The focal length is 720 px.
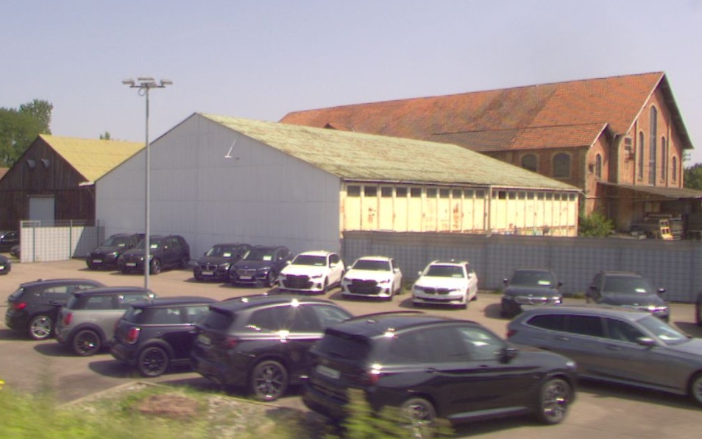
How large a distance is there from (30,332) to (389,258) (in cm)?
1862

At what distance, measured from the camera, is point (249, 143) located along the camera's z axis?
37556 mm

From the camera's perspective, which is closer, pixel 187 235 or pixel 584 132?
pixel 187 235

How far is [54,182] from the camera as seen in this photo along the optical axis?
4926 cm

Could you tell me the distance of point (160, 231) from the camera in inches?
1657

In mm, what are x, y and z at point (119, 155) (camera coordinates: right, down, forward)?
(-17575, -4715, 53093)

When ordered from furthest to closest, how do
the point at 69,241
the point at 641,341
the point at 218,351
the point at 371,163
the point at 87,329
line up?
the point at 69,241 → the point at 371,163 → the point at 87,329 → the point at 641,341 → the point at 218,351

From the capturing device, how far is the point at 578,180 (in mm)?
58613

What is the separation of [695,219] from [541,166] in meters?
18.8

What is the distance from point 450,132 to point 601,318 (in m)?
59.2

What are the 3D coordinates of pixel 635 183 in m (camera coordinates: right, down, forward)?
(23.56, -2.99, 65.68)

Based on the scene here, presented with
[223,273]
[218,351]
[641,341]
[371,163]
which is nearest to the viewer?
[218,351]

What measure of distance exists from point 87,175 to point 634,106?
4552 cm

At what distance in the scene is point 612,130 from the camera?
2393 inches

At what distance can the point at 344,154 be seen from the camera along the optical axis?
41.0 meters

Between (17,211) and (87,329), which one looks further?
(17,211)

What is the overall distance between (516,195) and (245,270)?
952 inches

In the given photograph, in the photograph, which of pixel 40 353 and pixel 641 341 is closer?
pixel 641 341

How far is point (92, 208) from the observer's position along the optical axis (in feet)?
152

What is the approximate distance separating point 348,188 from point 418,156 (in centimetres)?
1550

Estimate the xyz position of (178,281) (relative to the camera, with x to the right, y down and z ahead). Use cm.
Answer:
(-795, 274, 3252)

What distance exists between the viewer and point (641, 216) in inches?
2652

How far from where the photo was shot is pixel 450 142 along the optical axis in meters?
66.8
